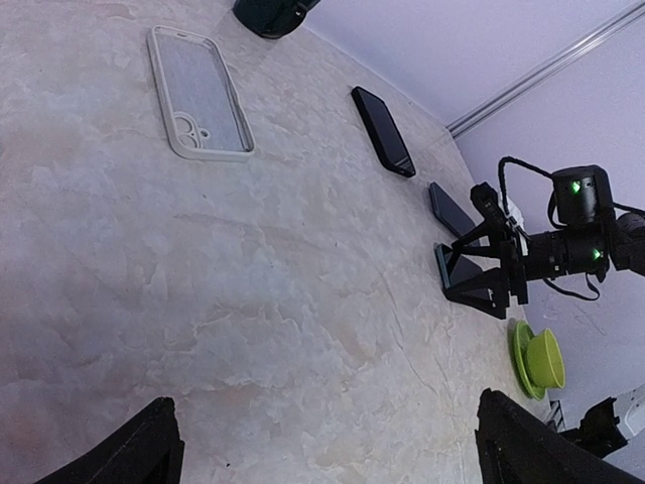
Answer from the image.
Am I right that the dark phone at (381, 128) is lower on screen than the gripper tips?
no
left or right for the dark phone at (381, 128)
right
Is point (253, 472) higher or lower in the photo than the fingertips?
lower
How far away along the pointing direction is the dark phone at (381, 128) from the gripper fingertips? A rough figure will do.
17 in
